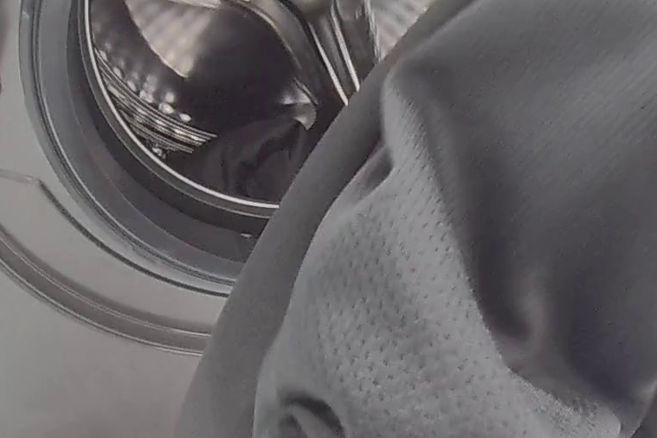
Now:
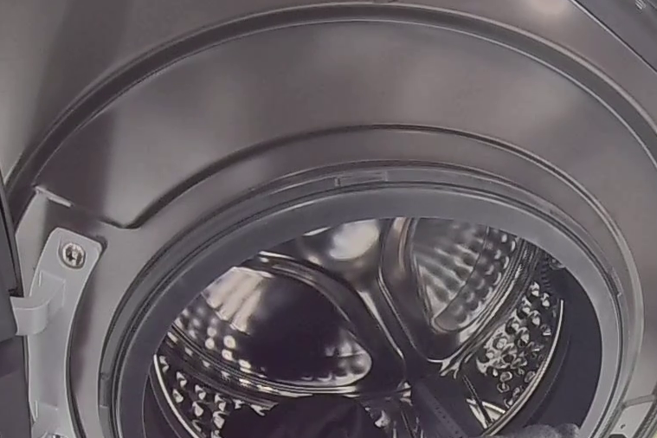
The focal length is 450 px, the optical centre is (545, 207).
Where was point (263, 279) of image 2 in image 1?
[206, 8]
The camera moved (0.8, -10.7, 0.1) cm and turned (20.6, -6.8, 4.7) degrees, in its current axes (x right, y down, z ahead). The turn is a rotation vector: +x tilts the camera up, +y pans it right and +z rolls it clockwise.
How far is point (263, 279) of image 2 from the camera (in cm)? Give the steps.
Same point in image 1: (206, 8)
Lens distortion: too large to triangulate
Estimated depth ~ 44.7 cm
